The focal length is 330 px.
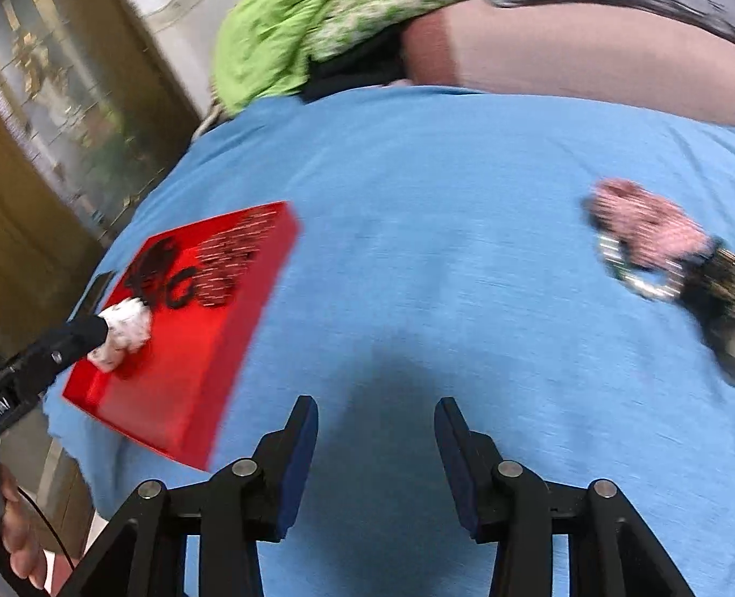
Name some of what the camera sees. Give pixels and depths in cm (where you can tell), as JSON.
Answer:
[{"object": "beaded bracelet", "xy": [643, 286]}, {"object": "pink striped scrunchie", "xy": [644, 231], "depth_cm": 16.2}, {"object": "wooden cabinet", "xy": [15, 163]}, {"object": "tray", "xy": [176, 378], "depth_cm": 23.8}]

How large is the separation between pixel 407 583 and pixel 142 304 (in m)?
0.338

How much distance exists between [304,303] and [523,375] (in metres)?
0.164

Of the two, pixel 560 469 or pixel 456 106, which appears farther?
pixel 456 106

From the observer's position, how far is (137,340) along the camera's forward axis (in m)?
0.265

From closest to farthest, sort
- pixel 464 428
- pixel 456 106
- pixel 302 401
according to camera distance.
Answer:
pixel 464 428, pixel 302 401, pixel 456 106

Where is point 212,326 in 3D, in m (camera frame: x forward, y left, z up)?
(0.262, 0.134, -0.023)

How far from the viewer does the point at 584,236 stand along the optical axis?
0.206 metres

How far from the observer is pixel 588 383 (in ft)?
0.475

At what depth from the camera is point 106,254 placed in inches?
19.46

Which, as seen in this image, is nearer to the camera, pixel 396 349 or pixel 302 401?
pixel 302 401

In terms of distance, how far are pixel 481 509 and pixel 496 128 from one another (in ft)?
1.326

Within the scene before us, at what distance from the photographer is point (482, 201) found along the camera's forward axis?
0.862ft

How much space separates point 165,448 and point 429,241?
0.854 ft

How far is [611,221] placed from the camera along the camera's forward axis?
18.8cm

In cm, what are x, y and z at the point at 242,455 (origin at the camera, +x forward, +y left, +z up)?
(18.1, 8.0, -9.8)

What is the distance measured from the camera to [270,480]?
7.1cm

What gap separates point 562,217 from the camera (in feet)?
0.737
